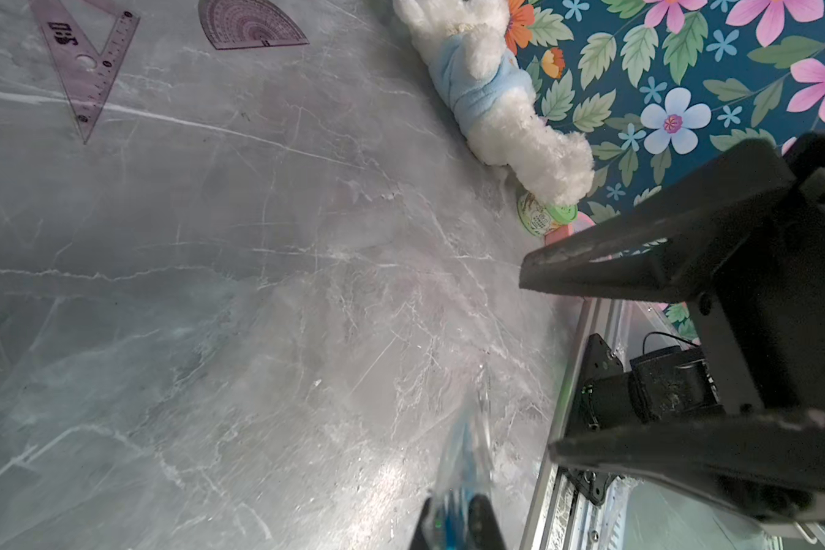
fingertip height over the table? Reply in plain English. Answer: The drop is 21.1 centimeters.
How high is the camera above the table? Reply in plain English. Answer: The camera is at 29.4 centimeters.
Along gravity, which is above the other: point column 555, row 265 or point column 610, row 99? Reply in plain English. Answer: It's point column 555, row 265.
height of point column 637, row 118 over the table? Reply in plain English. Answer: Its height is 14.1 centimeters.
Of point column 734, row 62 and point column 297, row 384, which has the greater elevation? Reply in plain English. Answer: Point column 734, row 62 is higher.
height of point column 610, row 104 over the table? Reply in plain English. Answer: Its height is 12.2 centimeters.
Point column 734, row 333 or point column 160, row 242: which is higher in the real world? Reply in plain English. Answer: It's point column 734, row 333.
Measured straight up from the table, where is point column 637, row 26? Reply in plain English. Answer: It's 19.9 centimeters up.
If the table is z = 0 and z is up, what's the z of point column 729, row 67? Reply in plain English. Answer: It's 25.8 centimeters up.
